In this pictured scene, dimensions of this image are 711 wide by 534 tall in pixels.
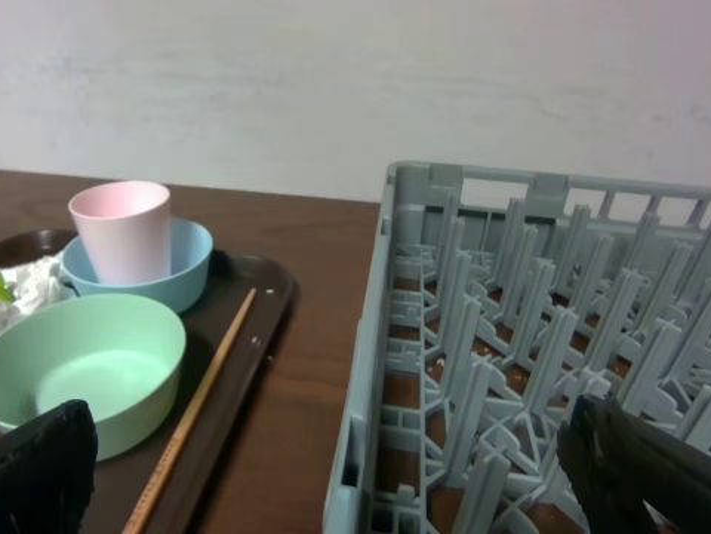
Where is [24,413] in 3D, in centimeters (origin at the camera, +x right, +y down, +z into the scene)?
(-19.6, 8.6, 26.9)

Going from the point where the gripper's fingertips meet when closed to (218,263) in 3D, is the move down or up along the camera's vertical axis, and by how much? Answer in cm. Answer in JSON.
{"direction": "up", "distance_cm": 3.8}

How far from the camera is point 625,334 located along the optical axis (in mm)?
374

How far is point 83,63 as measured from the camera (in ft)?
1.857

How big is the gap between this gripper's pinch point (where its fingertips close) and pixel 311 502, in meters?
0.189

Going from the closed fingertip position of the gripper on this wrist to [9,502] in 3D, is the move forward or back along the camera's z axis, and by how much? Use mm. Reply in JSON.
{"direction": "back", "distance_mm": 28}

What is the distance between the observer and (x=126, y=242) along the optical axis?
0.348 m

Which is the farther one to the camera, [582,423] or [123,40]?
[123,40]

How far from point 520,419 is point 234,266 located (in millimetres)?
277

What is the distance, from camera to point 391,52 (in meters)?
0.527

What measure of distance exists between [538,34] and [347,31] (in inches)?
7.82

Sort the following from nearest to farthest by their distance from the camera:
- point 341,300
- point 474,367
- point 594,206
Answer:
point 474,367 → point 341,300 → point 594,206

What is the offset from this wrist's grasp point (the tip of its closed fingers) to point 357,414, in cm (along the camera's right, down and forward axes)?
(0.8, 2.0, 8.4)

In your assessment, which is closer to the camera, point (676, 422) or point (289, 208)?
point (676, 422)

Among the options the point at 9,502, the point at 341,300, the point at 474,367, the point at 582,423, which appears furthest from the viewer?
the point at 341,300

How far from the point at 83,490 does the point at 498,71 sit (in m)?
0.545

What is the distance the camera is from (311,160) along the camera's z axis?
23.48 inches

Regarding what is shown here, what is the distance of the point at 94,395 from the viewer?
0.987 ft

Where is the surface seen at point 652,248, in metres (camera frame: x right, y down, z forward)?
(0.250, -0.016, 0.423)

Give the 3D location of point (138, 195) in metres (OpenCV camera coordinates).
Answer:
(-0.180, -0.060, 0.386)

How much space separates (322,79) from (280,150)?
100 mm

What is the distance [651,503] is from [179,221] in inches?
16.26

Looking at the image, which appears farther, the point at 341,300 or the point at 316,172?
the point at 316,172

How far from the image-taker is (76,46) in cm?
55.8

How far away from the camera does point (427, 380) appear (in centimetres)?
32.8

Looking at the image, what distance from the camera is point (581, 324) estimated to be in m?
0.398

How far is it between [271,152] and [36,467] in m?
0.556
